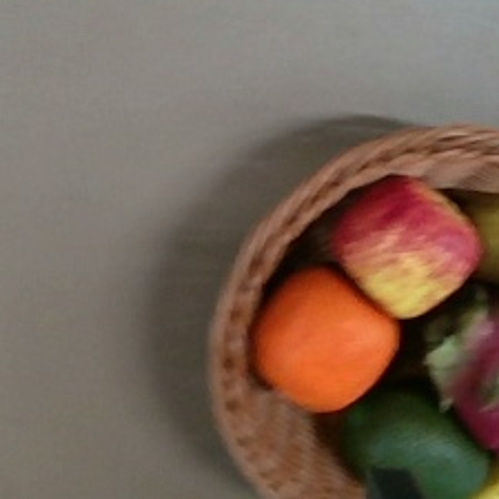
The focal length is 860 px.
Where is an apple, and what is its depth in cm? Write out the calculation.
Location: (402, 242)
Edge pixels: (356, 195), (451, 291)
Size in pixels = sqrt((451 - 356)^2 + (291 - 195)^2) = 135 px
Actual size ≈ 6.8 cm
Depth = focal length * actual size / size in pixels = 860 * 6.8 / 135 = 43.3 cm
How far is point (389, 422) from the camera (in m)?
0.475
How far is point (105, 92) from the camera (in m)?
0.472
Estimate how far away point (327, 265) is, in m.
0.460
